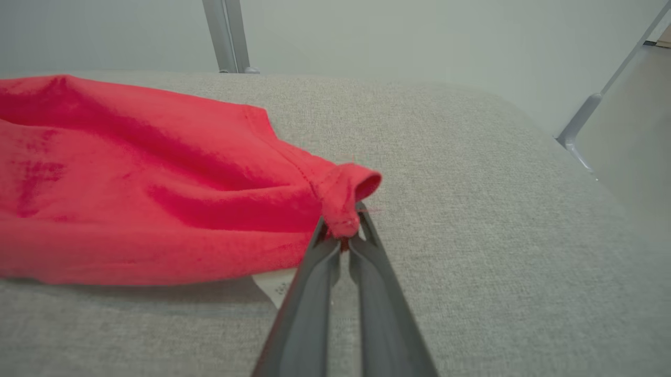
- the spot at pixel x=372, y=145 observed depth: 21.4 centimetres
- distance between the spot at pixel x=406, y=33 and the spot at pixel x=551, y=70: 40.6 centimetres
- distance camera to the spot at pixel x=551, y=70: 64.3 centimetres
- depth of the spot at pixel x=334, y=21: 55.2 centimetres
